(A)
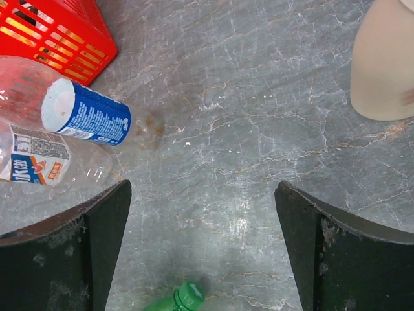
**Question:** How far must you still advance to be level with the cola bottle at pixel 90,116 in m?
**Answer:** around 0.120 metres

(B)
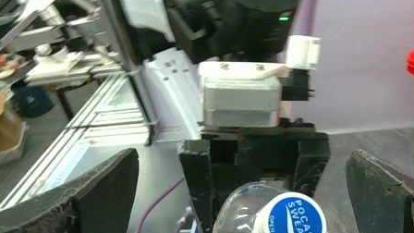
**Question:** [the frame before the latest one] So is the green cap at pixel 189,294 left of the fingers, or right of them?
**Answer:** left

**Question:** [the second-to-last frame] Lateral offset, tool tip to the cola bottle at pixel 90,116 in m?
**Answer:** left 0.117 metres

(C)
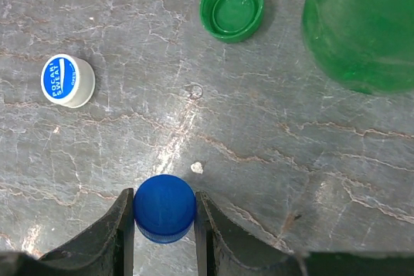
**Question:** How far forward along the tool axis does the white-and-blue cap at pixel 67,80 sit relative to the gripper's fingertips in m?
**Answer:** around 0.067 metres

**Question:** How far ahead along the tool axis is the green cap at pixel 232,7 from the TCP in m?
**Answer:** around 0.074 metres

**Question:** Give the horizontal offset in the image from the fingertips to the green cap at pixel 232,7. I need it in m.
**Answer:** right 0.035 metres

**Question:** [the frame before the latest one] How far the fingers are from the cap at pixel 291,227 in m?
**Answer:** around 0.040 metres

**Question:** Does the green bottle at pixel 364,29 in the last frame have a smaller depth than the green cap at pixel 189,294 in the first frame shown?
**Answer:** yes

